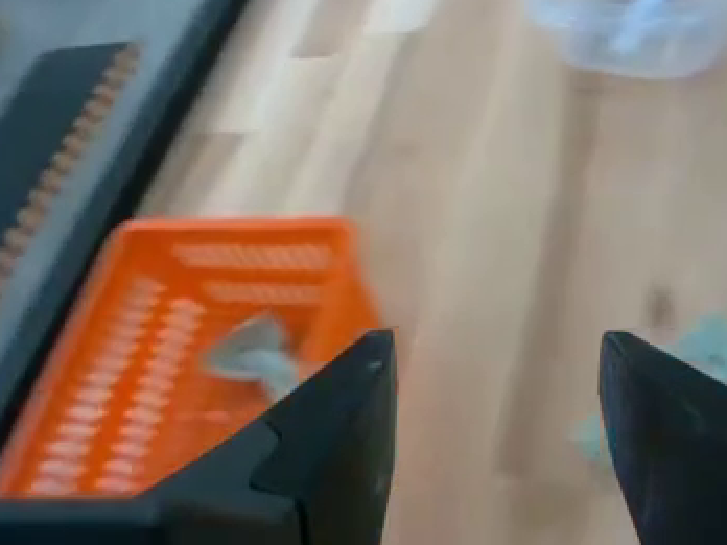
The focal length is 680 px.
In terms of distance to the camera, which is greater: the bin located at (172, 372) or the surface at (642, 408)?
The bin located at (172, 372)
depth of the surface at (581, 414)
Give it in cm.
22.9 cm
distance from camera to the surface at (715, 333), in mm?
219 mm
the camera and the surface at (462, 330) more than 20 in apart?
No
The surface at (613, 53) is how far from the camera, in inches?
11.7 in
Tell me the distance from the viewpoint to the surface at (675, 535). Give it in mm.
77 mm
